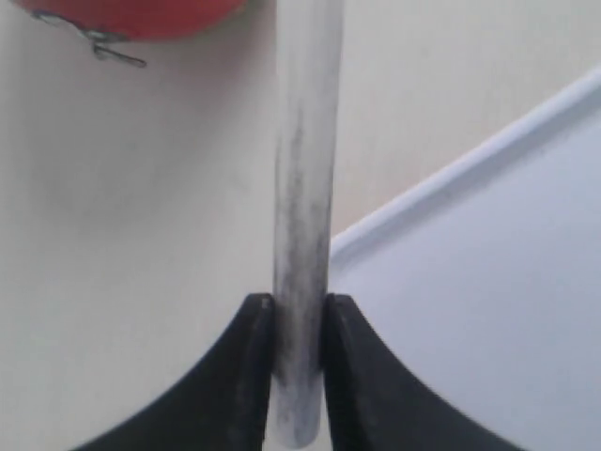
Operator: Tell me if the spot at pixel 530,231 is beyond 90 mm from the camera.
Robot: Yes
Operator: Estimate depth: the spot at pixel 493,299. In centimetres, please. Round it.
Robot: 23 cm
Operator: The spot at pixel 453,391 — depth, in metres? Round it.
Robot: 0.24 m
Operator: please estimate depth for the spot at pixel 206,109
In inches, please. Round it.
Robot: 10 in
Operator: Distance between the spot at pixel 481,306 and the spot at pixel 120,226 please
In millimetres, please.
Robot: 198 mm
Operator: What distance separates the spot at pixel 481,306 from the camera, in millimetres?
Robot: 233 mm
